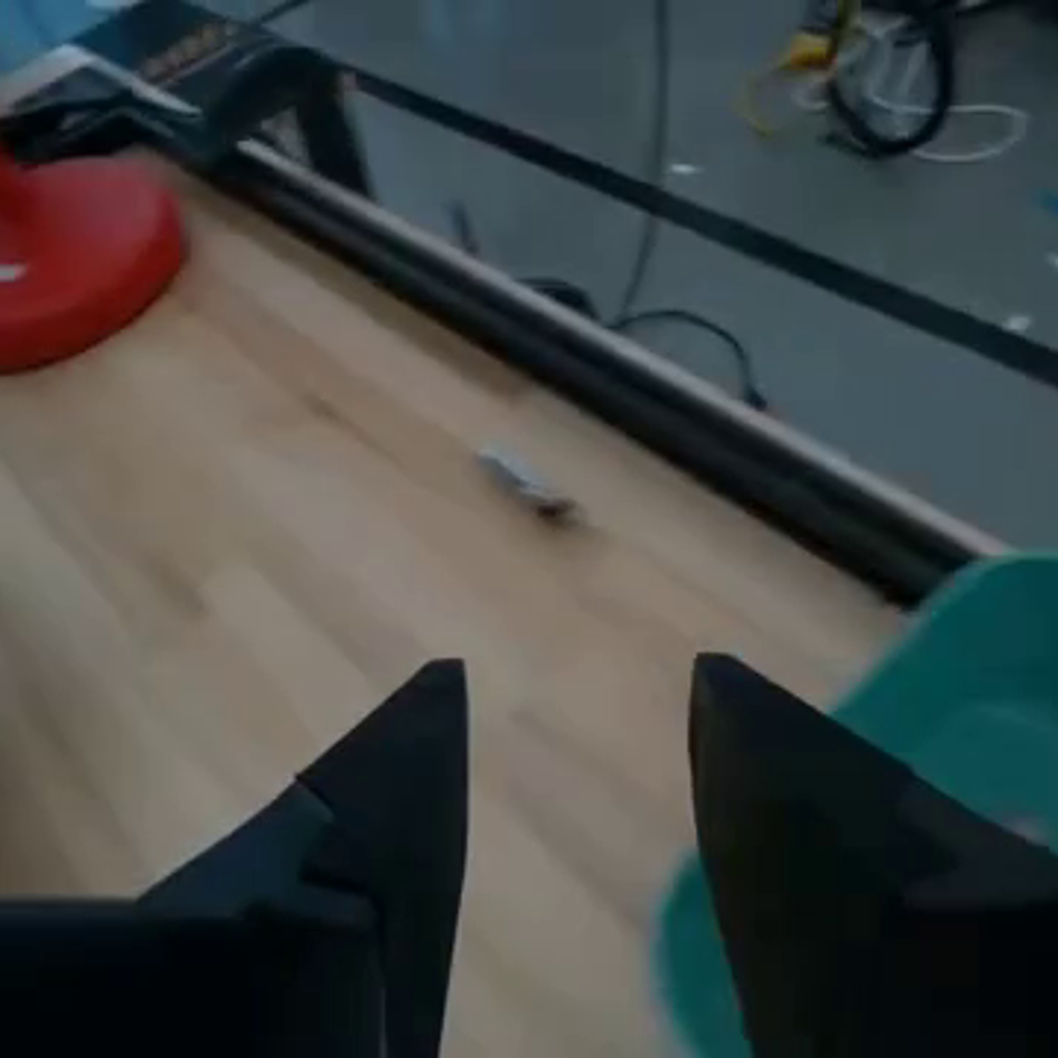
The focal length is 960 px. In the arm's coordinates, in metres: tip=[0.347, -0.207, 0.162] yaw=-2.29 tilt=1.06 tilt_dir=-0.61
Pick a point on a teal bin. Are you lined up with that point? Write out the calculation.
Teal bin: pixel (1050, 739)
Spot straight below the gripper: (644, 1031)
Offset right in the picture ≈ 0.119 m
Offset up in the picture ≈ 0.066 m
Picture right, in the arm's axes = (cos(yaw), sin(yaw)) = (cos(-2.29), sin(-2.29)) = (-0.659, -0.752)
Picture up, in the arm's axes = (-sin(yaw), cos(yaw)) = (0.752, -0.659)
Move = offset right × picture right + offset up × picture up = 0.119 × (-0.659, -0.752) + 0.066 × (0.752, -0.659) = (-0.029, -0.133) m
Goal = tip + move = (0.347, -0.207) + (-0.029, -0.133) = (0.318, -0.340) m
Length of the move = √((-0.029)² + (-0.133)²) = 0.136 m
Lined up (within 0.02 m)? 0.136 ≥ 0.02, so no
